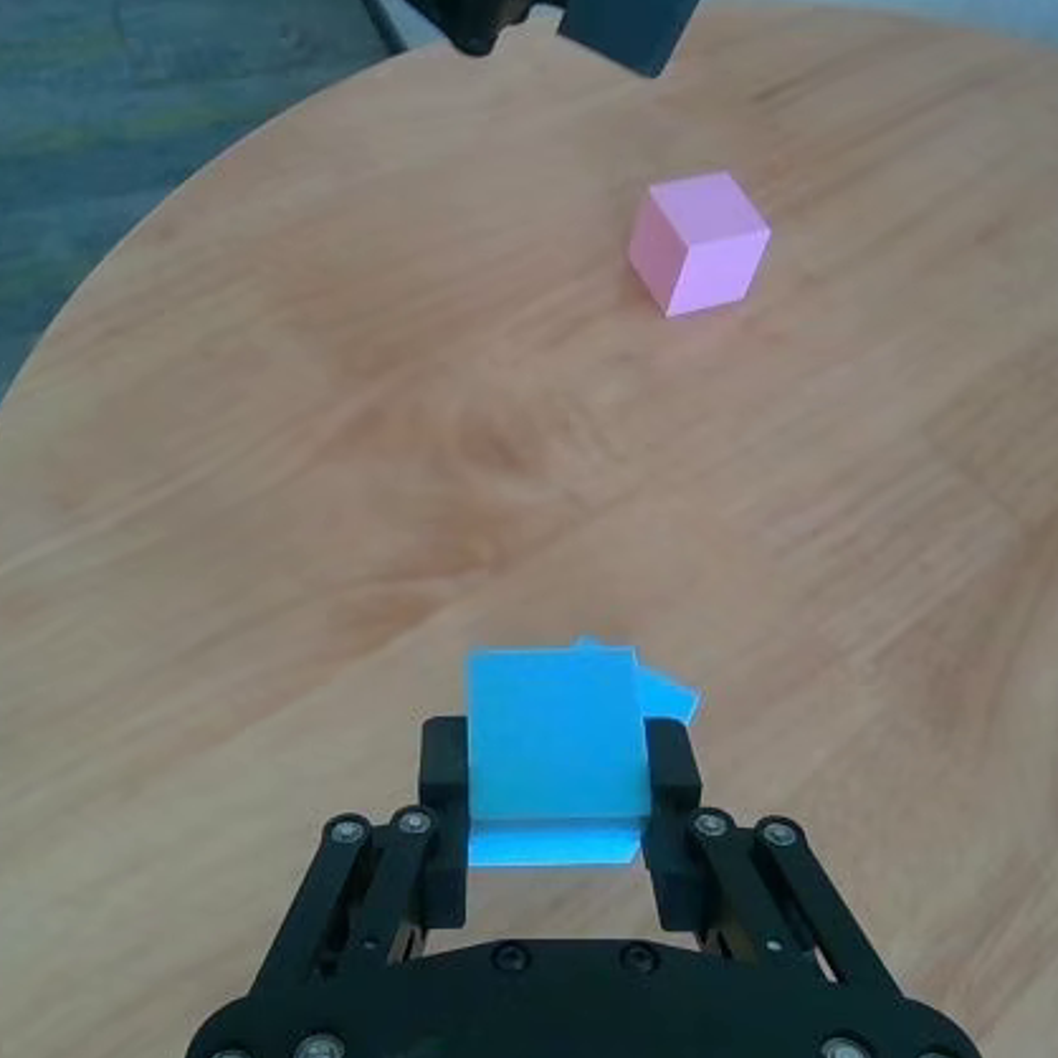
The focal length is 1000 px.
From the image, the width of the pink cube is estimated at 5 centimetres.
